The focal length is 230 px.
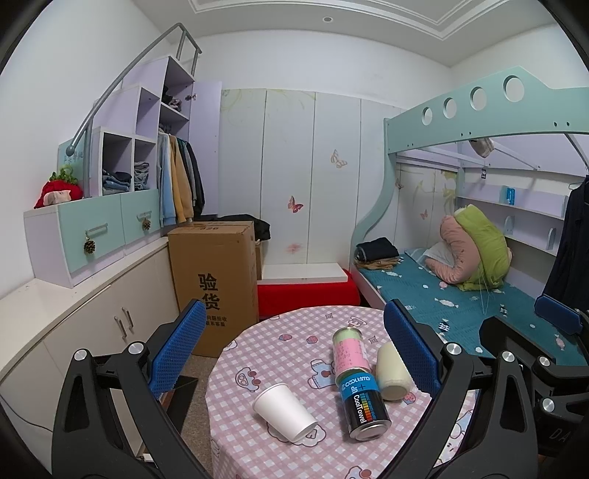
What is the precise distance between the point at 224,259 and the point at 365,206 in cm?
126.8

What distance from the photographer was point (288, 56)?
4.855 ft

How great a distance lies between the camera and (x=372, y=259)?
1.65 m

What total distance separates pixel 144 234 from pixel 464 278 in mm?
1993

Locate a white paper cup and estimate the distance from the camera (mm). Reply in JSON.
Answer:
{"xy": [284, 412], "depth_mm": 256}

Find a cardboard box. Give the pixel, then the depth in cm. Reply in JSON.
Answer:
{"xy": [217, 280], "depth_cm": 112.7}

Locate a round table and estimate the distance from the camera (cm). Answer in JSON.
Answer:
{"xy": [258, 354], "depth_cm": 45.6}

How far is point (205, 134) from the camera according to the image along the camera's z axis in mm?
1512

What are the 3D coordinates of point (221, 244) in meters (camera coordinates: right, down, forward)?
(-0.363, 0.035, 1.077)

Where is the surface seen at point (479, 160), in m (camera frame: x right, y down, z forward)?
(1.579, -0.662, 1.372)

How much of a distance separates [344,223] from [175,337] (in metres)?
1.85

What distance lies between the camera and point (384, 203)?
1.82m

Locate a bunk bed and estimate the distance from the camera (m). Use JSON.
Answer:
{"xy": [460, 295], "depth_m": 1.168}

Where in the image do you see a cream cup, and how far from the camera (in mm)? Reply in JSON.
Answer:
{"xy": [391, 370], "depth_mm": 317}

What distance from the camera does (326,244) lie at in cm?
189.4

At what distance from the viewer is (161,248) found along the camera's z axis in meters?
1.03

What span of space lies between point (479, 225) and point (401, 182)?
799mm

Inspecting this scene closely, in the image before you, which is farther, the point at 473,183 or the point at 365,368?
the point at 473,183

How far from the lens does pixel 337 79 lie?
1.57 metres

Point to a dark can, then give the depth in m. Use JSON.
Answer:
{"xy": [363, 407], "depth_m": 0.251}

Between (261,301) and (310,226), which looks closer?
(261,301)

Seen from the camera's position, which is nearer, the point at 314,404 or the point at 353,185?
the point at 314,404

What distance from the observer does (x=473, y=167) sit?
1.61 m
